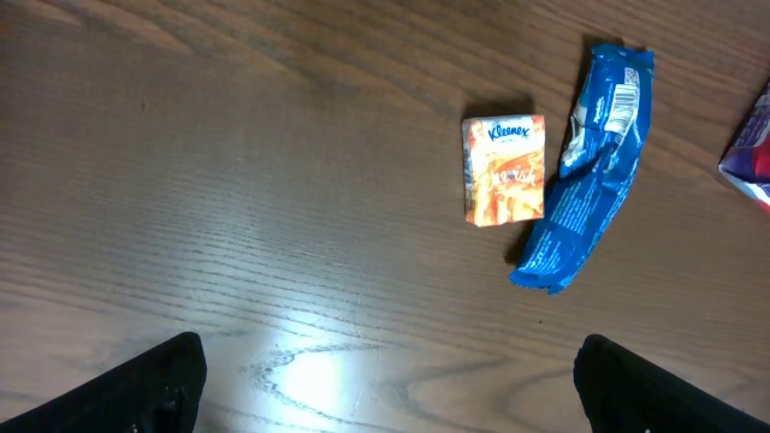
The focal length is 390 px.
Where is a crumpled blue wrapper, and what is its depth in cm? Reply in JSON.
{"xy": [590, 170], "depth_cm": 28.3}
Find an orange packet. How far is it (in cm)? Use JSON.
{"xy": [505, 171], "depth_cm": 26.7}
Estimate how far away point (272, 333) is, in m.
0.290
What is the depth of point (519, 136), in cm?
26.2
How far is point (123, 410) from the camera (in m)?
0.069
